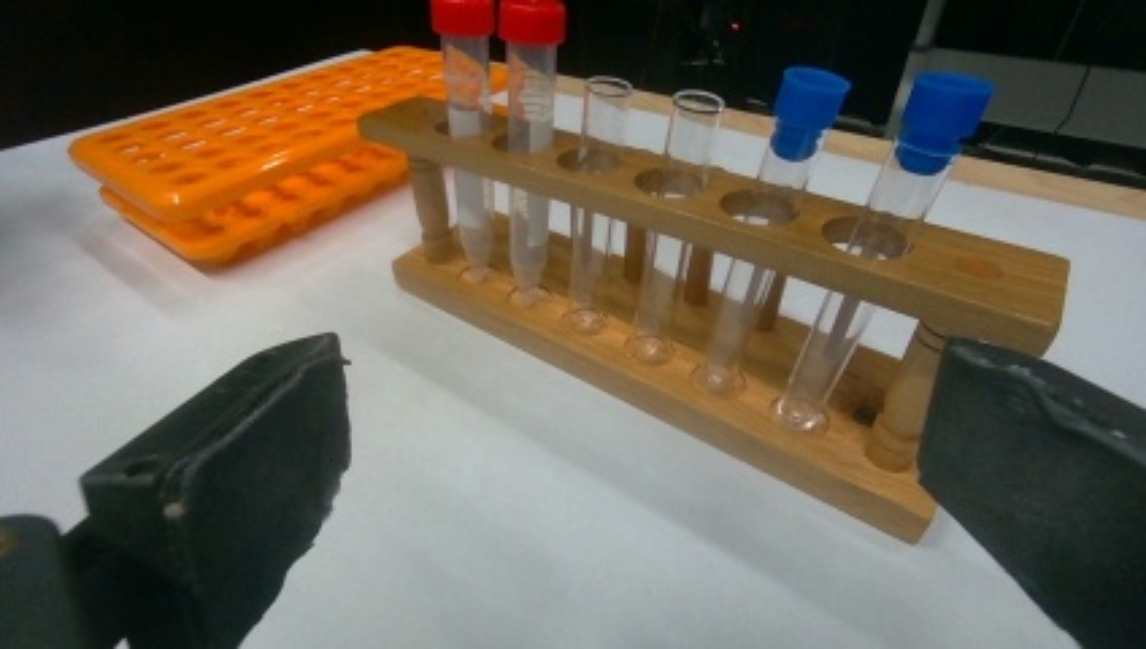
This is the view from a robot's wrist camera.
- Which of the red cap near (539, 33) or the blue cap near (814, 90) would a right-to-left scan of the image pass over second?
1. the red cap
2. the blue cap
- 1
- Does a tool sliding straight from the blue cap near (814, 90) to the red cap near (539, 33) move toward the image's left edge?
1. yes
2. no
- 1
